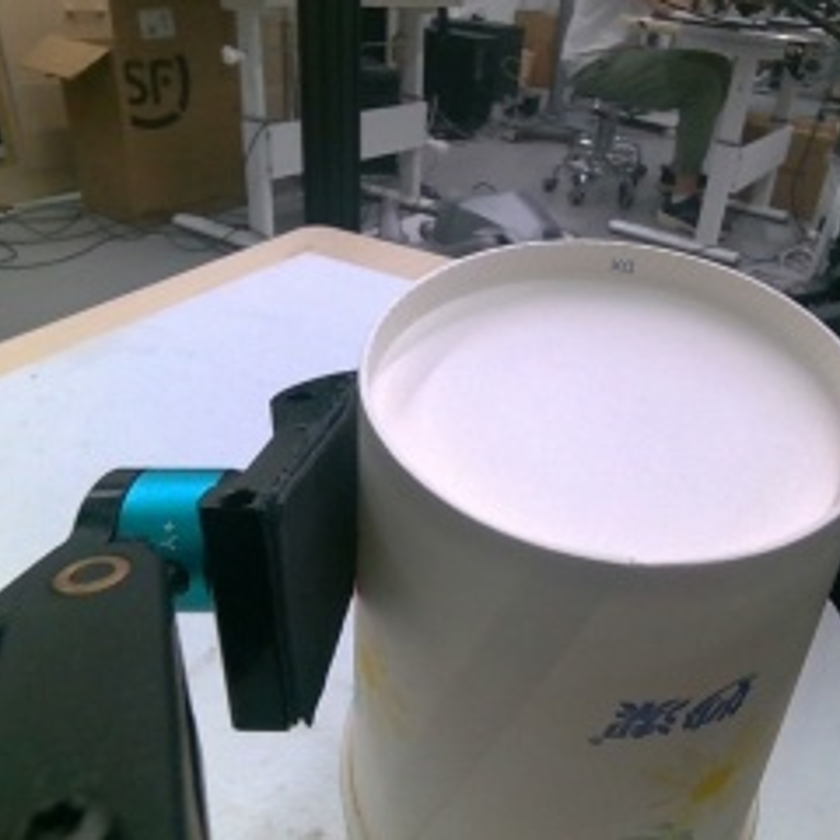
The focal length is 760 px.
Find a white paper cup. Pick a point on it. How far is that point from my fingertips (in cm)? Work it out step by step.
Where the fingertips would meet: pixel (585, 461), depth ≈ 11.2 cm
White paper cup: pixel (621, 428), depth ≈ 8.7 cm
Ahead = object depth − fingertip depth = 8.7 − 11.2 = -2.5 cm
Right of the fingertips ≈ 0.2 cm
Down from the fingertips ≈ -0.5 cm
Distance = √(ahead² + right² + down²) = √((-2.5)² + 0.2² + (-0.5)²) = 2.6 cm
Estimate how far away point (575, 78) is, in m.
2.881
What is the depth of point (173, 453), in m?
0.390
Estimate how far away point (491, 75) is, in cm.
412.9
